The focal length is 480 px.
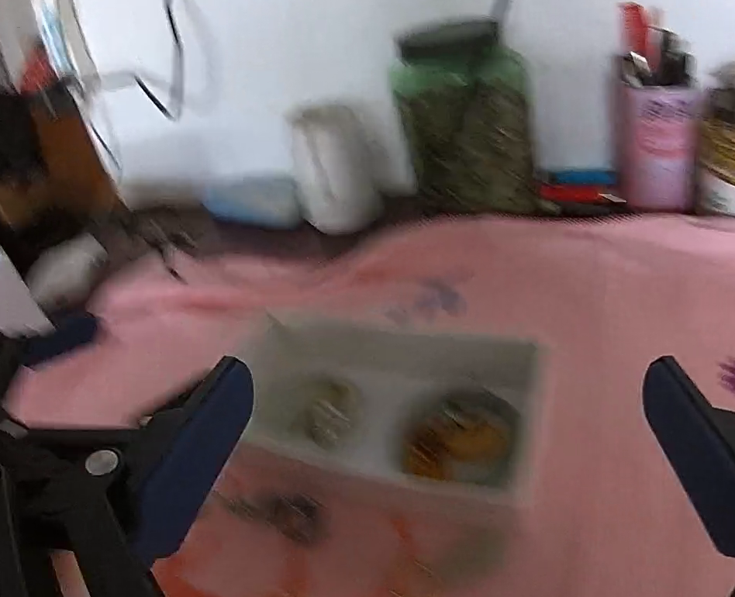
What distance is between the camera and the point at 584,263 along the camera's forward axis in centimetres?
32.5

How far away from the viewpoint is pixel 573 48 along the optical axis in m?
0.329

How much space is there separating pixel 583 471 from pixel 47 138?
2.513 m

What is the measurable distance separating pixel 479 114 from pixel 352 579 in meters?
0.310

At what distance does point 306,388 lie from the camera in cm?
32.0

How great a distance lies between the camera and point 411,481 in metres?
0.201

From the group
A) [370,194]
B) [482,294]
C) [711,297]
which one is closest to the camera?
[711,297]

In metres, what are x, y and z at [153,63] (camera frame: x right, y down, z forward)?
(-0.281, -0.276, 0.501)

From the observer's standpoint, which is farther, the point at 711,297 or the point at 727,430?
the point at 711,297

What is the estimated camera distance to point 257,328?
0.310m

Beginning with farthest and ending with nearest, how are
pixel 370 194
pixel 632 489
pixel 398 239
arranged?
pixel 370 194
pixel 398 239
pixel 632 489

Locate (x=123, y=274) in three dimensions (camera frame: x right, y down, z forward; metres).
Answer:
(-0.309, -0.020, 0.545)

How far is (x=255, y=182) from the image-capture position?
1.799 ft

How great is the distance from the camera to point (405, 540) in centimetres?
22.4

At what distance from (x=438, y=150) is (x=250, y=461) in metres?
0.263

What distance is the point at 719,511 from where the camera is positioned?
62 mm

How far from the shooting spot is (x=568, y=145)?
392 mm

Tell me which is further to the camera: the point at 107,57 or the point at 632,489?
the point at 107,57

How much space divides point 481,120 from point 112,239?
0.557 m

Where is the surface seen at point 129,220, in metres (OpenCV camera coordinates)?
(-0.371, -0.105, 0.662)

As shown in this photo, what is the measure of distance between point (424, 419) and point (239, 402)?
0.569 feet

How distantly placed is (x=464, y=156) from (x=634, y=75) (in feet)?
0.485

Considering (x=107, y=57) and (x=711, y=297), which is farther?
(x=107, y=57)
